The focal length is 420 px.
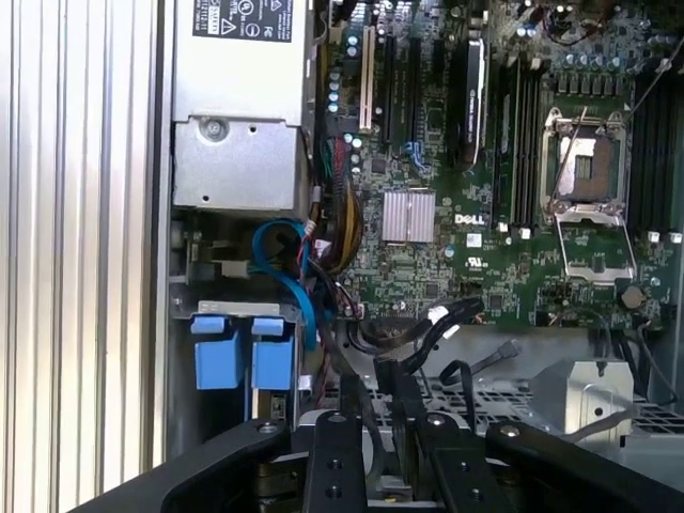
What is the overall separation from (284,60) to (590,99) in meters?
0.290

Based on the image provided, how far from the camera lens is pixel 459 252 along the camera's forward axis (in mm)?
368

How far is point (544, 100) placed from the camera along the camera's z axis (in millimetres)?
361

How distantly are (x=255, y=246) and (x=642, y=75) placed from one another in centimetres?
36.3

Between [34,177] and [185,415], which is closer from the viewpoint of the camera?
[185,415]

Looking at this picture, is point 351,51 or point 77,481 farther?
point 77,481

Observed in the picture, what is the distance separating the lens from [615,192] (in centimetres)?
37.0

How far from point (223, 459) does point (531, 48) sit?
38.8 cm

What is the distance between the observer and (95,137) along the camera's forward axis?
0.376m

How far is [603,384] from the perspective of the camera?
0.965ft

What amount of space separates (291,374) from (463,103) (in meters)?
0.222

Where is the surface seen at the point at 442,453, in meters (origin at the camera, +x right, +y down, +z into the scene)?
(0.023, 0.044, 0.095)

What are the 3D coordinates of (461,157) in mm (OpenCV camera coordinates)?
(85, -75, 303)

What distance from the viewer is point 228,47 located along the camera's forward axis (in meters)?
0.211

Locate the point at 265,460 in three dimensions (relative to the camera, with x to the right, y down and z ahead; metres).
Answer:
(-0.019, 0.049, 0.103)

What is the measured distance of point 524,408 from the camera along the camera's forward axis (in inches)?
13.31

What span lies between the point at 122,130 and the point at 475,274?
0.340m

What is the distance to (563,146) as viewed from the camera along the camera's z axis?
0.364 metres

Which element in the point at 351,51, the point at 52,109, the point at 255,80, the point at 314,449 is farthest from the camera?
the point at 52,109

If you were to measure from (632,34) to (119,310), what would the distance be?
516 mm

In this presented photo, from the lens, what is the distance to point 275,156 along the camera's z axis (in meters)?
0.216

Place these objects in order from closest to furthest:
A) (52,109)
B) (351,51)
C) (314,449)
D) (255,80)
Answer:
(314,449) < (255,80) < (351,51) < (52,109)

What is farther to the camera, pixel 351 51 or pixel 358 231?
pixel 351 51
